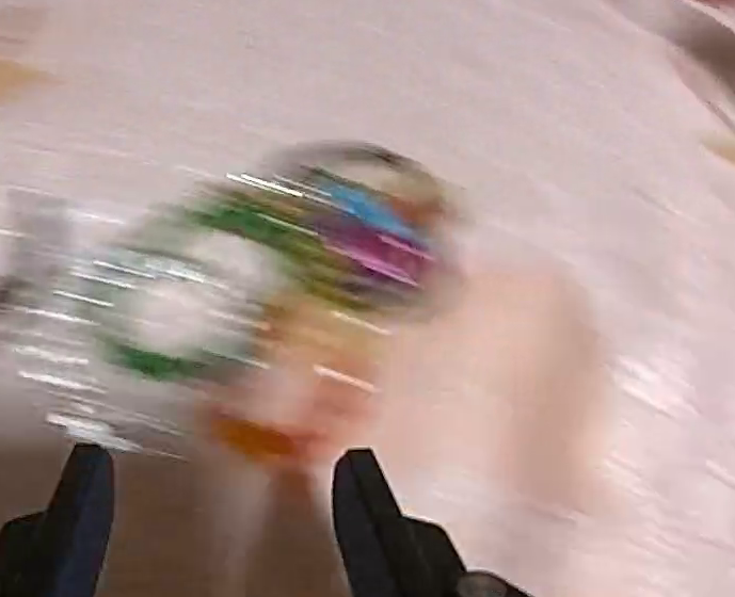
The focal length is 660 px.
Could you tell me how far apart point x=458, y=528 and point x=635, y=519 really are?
Roughly 5.1 cm.
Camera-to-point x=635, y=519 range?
Roughly 15.9 cm.
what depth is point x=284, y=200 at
Roughly 22.1 cm.
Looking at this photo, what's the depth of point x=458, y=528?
Roughly 15.2 cm.
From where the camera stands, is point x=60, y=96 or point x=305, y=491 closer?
Point x=305, y=491.
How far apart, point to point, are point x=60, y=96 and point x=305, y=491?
Roughly 20.5 cm.
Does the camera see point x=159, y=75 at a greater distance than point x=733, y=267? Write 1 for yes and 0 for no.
1
